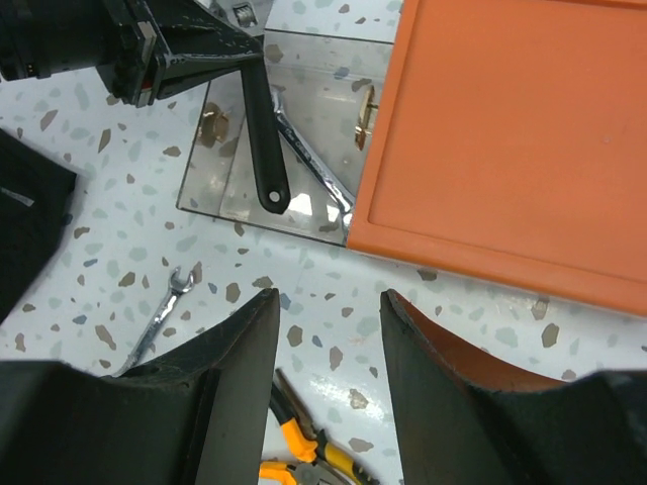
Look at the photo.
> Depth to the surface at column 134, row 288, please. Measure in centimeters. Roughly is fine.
39 cm.
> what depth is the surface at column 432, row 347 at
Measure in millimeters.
88 mm.
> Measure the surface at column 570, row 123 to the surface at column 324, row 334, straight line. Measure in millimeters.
247 mm.
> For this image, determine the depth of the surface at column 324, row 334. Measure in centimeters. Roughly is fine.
36 cm.
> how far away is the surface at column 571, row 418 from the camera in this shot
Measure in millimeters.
37 mm.
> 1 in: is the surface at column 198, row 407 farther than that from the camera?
Yes.
